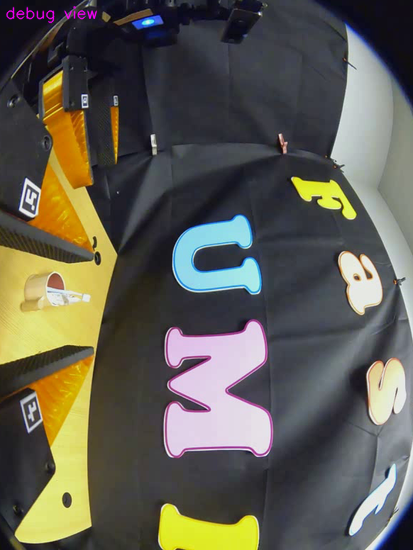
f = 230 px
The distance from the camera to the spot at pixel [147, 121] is 0.837 metres.
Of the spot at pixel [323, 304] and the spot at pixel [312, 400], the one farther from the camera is the spot at pixel [323, 304].
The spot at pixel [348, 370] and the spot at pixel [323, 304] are 0.219 metres apart.
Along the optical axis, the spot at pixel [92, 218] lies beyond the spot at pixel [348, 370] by 0.290 metres.
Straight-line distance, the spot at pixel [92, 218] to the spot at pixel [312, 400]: 1.021 metres.
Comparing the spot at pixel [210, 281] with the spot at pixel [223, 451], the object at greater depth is the spot at pixel [210, 281].
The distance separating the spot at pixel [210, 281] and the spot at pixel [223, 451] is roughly 0.479 metres.
